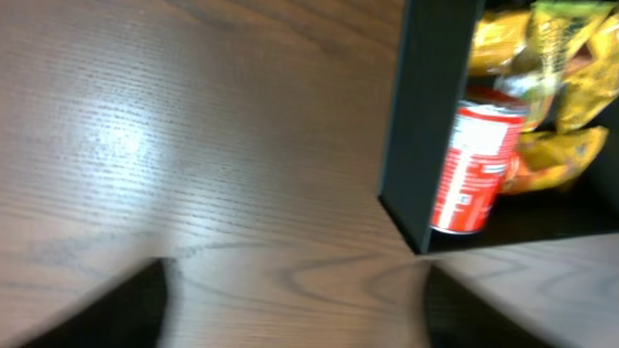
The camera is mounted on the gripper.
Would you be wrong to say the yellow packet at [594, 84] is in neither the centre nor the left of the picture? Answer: no
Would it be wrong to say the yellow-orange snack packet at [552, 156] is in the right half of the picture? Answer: no
